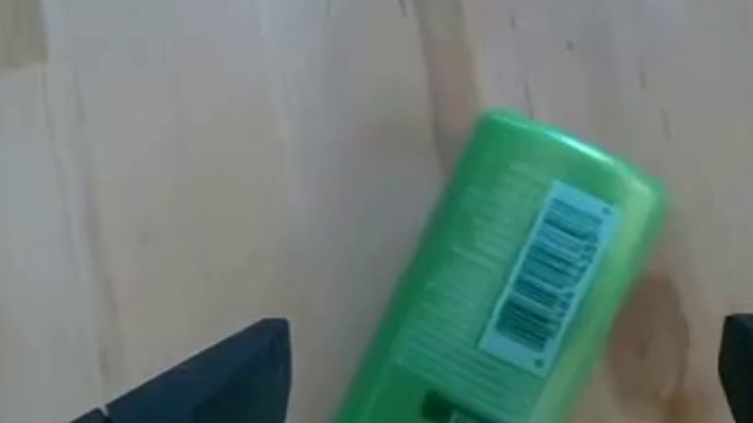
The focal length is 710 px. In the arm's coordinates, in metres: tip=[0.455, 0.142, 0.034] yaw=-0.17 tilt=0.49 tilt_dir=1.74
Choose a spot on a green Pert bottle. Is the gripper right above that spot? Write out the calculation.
Green Pert bottle: pixel (548, 215)
Where the gripper would land: (524, 338)
Gap right in the image ≈ 0.004 m
Gap up in the image ≈ 0.020 m
Image right, in the arm's axes = (cos(yaw), sin(yaw)) = (cos(-0.17), sin(-0.17)) = (0.986, -0.169)
Image up, in the arm's axes = (-sin(yaw), cos(yaw)) = (0.169, 0.986)
Move = gap right × image right + gap up × image up = 0.004 × (0.986, -0.169) + 0.020 × (0.169, 0.986) = (0.007, 0.019) m
Target = tip + move = (0.455, 0.142) + (0.007, 0.019) = (0.462, 0.161) m
Length of the move = √(0.007² + 0.019²) = 0.02025 m
Lined up (within 0.02 m)? 0.02025 ≥ 0.02, so no
